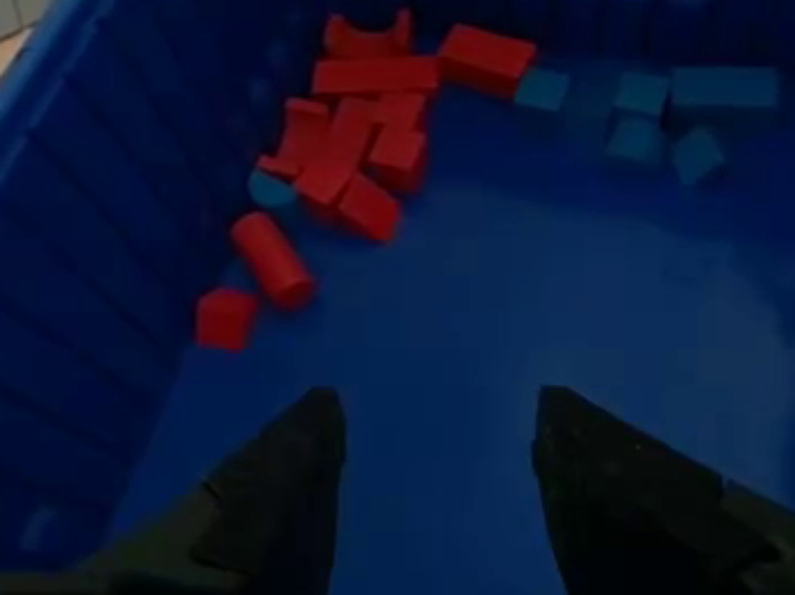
Prompt: Would a robot be mistaken if it reported that the red block near (488, 58) appears left of the blue block near (634, 147) in the camera image?
Response: no

Prompt: In the camera's view, which direction should the gripper travel to get farther from the blue block near (634, 147), right or left?
Response: left

Prompt: If the gripper's shell got scuffed by the red block near (488, 58), which side, right or left in the camera's view, would the scuff least likely be on?
Response: left

